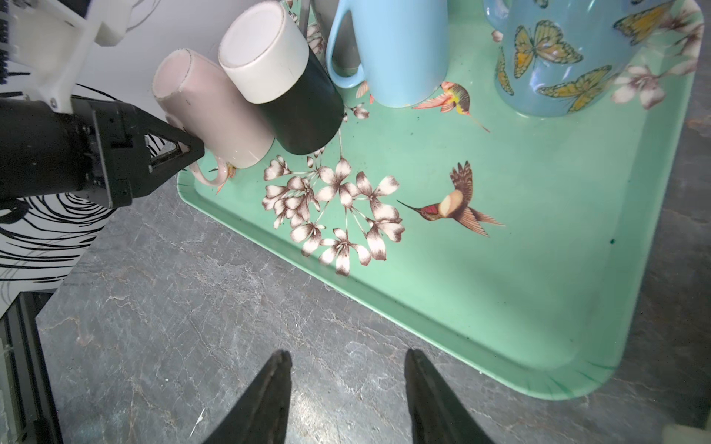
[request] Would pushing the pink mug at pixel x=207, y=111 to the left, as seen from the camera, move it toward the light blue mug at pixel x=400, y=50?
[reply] no
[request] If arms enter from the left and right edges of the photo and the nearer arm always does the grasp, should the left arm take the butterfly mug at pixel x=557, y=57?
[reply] no
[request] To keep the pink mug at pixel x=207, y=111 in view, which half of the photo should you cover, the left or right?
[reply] right
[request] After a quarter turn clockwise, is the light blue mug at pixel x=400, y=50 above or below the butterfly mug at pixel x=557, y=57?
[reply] above
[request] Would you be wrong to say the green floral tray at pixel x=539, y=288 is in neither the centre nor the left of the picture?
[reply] no
